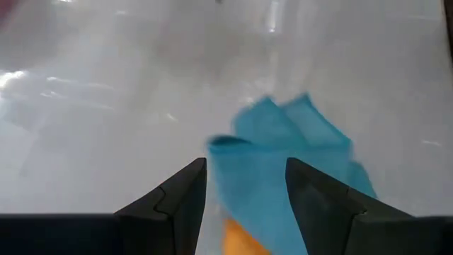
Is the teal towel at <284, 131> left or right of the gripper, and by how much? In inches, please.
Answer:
Right 1.9 in
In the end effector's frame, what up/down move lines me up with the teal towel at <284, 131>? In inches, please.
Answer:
Down 1.1 in
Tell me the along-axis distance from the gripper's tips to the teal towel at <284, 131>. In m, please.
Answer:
0.127 m
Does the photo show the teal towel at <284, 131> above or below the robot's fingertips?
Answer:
Above
